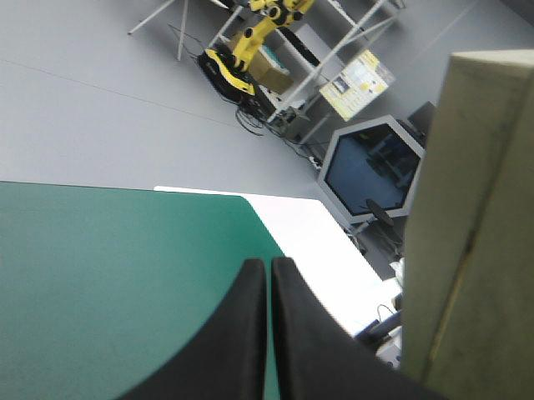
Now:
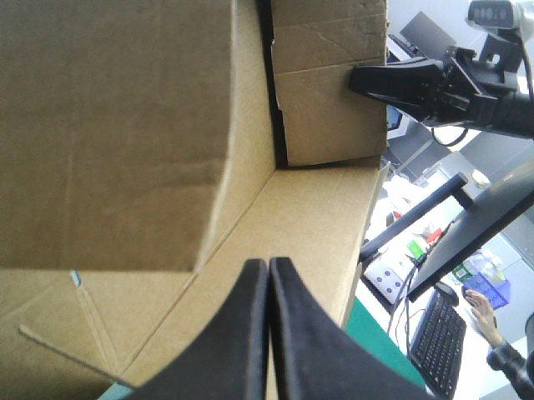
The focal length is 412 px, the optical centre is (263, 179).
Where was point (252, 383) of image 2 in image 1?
on the gripper
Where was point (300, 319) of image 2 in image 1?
on the gripper
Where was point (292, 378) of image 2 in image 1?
on the gripper
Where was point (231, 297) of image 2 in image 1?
on the gripper
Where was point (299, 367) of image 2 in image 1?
on the gripper
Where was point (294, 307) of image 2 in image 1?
on the gripper
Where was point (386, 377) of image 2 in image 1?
on the gripper
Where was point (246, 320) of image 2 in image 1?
on the gripper
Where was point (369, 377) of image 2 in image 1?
on the gripper
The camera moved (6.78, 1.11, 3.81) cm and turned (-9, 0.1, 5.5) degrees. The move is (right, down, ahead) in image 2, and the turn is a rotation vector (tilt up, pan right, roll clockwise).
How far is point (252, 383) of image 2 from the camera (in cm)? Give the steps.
Same point in image 1: it moves with the camera, so can't triangulate
Estimated depth ≈ 6.2 cm
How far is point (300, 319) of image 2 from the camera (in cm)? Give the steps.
Same point in image 1: it moves with the camera, so can't triangulate
Estimated depth ≈ 8.3 cm
